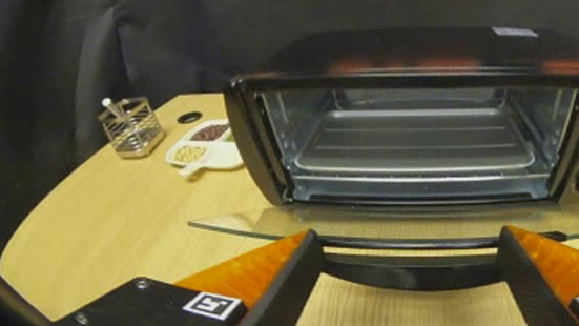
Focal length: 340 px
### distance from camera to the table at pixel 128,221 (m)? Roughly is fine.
0.42 m.

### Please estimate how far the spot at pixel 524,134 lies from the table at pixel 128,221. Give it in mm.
503 mm.

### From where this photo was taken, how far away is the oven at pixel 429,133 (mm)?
355 mm.

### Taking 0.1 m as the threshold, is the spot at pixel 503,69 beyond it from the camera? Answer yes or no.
Yes.

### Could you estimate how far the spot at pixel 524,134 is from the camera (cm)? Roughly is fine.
30 cm.

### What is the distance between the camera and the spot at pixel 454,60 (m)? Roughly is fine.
0.24 m.

